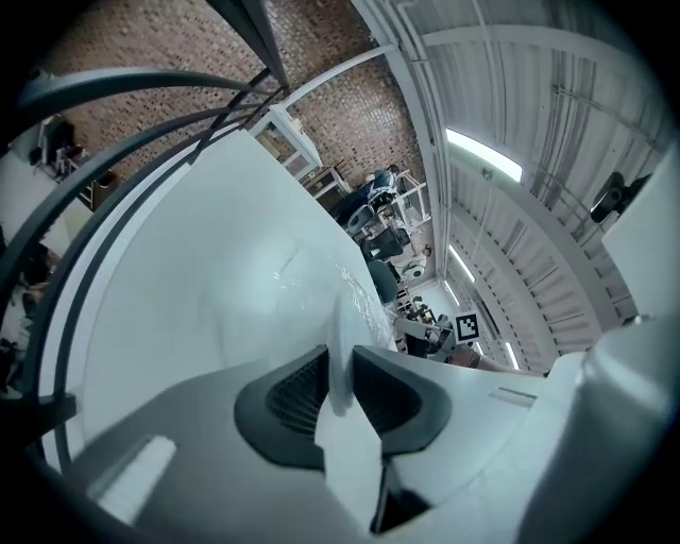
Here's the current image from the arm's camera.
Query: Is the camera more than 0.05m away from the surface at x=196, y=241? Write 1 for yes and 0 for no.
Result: 1
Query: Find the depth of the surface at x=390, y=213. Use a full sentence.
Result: In camera coordinates, the surface at x=390, y=213 has a depth of 3.06m.
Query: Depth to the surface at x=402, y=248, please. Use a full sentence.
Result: The z-distance from the camera to the surface at x=402, y=248 is 2.58m.
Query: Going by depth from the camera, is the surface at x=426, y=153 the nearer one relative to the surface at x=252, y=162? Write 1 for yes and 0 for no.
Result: 0
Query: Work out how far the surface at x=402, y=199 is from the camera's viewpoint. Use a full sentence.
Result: The camera sees the surface at x=402, y=199 at a depth of 2.61m.
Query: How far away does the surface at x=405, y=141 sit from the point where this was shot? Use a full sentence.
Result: Relative to the camera, the surface at x=405, y=141 sits at a depth of 2.26m.
